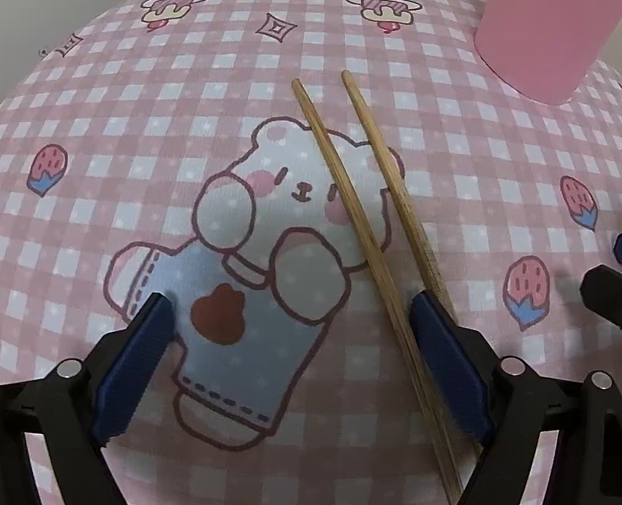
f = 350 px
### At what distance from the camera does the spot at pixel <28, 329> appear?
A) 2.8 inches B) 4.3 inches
B

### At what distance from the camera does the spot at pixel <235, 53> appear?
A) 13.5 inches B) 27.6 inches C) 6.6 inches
C

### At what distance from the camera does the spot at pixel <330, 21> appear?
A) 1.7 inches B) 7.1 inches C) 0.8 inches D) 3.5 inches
B

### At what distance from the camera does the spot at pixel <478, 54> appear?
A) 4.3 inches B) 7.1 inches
B

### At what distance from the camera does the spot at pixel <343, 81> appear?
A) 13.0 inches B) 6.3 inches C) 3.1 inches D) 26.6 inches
B

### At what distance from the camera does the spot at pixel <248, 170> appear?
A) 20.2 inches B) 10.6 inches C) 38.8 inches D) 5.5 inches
D

